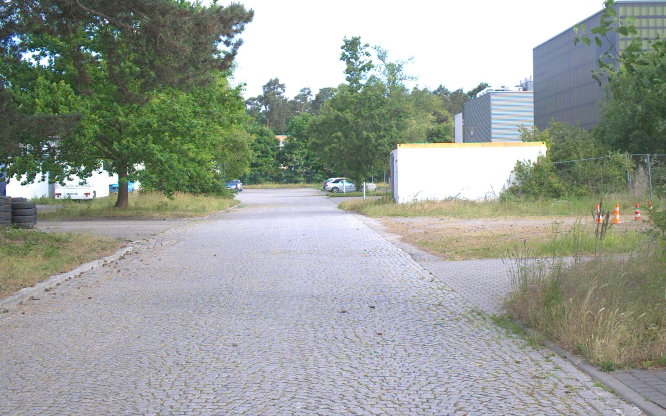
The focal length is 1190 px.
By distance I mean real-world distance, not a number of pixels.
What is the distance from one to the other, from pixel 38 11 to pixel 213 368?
77.4 feet

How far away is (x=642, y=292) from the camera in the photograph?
420 inches

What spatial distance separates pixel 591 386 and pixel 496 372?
0.81 meters

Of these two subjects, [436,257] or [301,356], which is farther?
[436,257]

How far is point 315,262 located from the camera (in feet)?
71.0

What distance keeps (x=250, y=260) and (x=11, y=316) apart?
8.57 m

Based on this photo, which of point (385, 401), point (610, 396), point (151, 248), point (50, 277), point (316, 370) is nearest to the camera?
point (385, 401)

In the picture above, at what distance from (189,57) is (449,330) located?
17205mm

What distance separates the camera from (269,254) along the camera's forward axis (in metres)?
24.0

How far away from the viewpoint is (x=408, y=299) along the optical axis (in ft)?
49.0

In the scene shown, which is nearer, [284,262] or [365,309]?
[365,309]

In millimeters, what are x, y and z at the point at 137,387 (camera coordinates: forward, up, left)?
(8908, -1368, 1447)

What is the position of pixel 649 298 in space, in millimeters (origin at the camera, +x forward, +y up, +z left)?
(10624, -840, -2845)

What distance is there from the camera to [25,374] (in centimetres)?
966

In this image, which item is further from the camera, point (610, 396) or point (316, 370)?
point (316, 370)

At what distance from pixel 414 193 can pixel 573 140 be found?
7673 mm

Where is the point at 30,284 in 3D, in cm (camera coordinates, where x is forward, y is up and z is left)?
(1683, -113, 425)

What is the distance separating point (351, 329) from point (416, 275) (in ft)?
21.1

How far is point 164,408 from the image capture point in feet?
26.3

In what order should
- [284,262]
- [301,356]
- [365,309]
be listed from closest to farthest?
1. [301,356]
2. [365,309]
3. [284,262]

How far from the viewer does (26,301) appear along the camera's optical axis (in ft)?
51.3

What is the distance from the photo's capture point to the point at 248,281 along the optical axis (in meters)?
17.8

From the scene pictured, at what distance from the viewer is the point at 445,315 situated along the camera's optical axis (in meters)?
13.5
